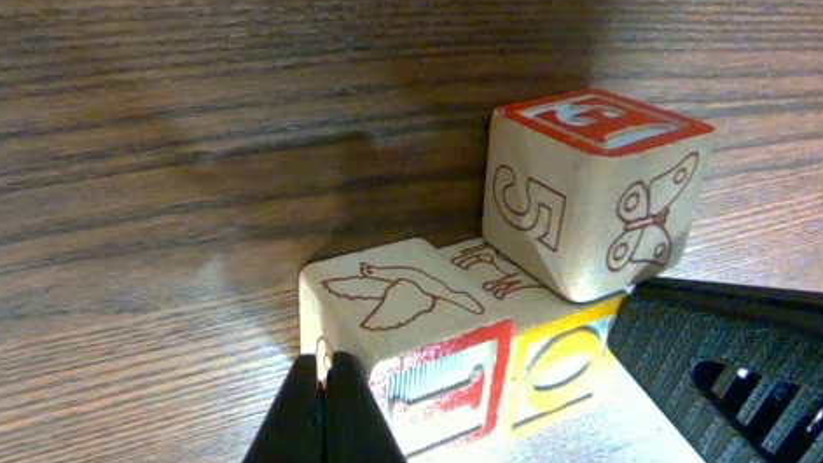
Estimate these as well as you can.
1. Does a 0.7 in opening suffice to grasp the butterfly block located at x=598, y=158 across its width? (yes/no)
no
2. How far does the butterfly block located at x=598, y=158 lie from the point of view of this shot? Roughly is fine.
4 in
